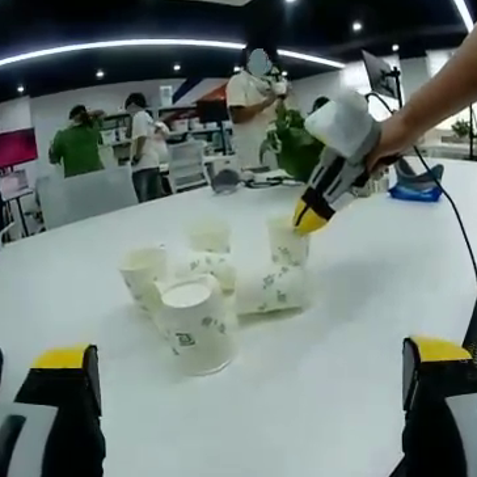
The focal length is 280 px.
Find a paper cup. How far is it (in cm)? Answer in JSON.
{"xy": [290, 248], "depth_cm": 39.4}
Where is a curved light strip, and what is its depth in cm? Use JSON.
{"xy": [115, 42], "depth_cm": 312.0}
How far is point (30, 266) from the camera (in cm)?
58.3
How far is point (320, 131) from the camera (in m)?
0.31
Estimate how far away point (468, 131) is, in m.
3.11
